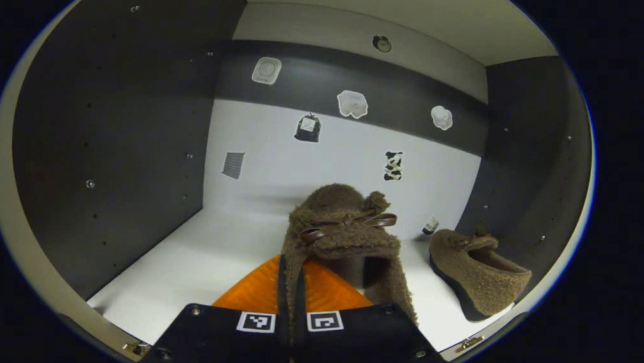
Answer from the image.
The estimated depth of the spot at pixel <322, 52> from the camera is 0.239 meters.
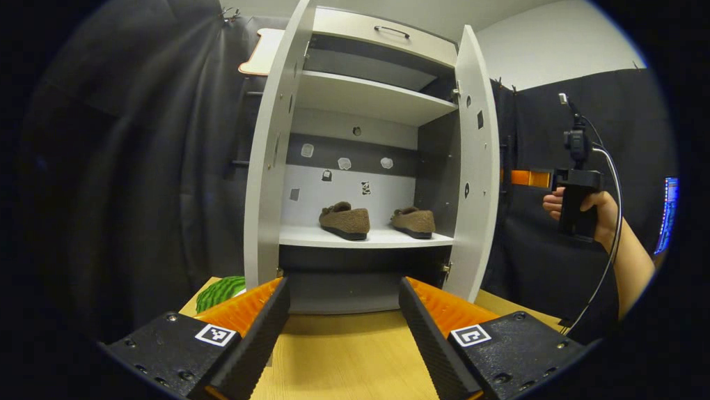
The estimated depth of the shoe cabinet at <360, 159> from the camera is 0.759 meters.
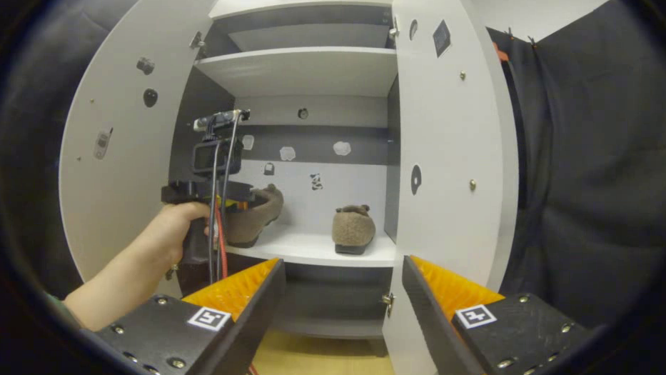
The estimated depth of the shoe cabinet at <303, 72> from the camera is 0.493 meters.
